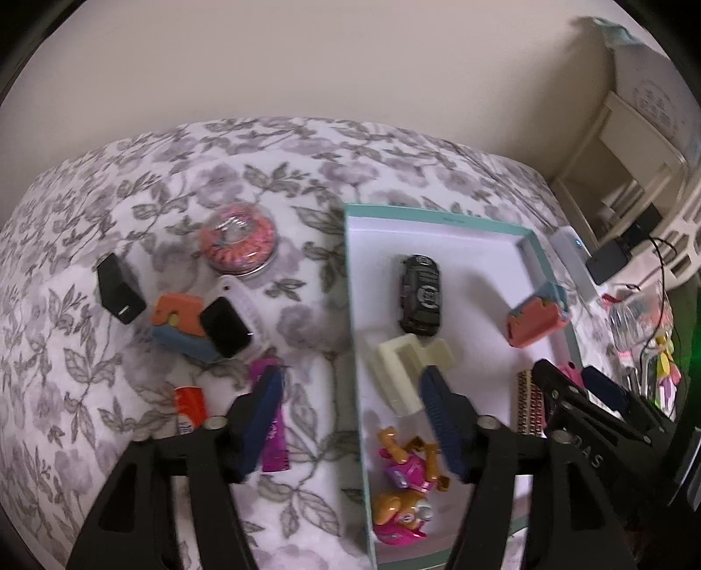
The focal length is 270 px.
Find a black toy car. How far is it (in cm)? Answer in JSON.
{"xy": [419, 295], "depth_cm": 19.8}
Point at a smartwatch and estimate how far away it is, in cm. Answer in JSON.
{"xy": [228, 327], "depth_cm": 15.8}
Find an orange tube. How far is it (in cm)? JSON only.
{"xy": [189, 406], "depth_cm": 14.8}
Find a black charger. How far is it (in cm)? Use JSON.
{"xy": [119, 288], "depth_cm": 15.7}
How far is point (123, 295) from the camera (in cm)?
16.3
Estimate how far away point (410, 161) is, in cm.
33.1
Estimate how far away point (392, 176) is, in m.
0.307
